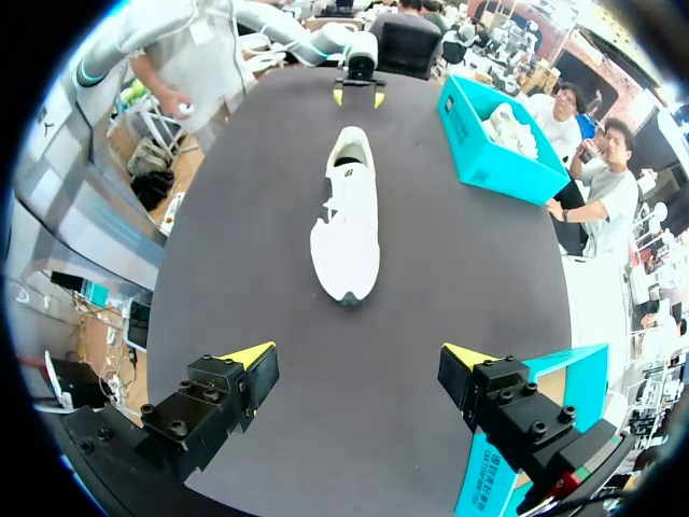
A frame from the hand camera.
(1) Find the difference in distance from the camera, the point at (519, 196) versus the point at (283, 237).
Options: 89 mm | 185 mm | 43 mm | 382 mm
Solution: 89 mm
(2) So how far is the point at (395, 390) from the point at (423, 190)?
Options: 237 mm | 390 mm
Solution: 390 mm
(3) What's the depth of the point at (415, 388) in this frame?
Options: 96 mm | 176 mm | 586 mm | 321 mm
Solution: 321 mm
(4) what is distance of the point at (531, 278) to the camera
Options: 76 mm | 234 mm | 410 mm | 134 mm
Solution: 410 mm
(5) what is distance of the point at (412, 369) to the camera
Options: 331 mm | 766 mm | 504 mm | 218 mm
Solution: 331 mm
